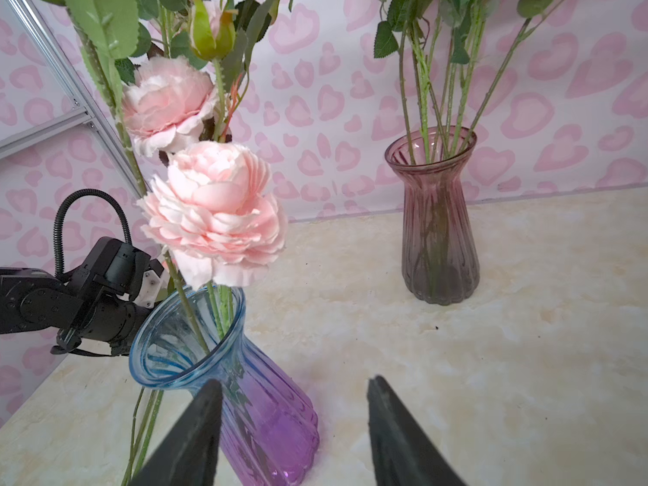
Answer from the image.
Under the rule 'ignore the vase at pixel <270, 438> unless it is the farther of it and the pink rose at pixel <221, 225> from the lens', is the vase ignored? No
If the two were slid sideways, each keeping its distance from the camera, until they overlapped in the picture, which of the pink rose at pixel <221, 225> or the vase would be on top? The pink rose
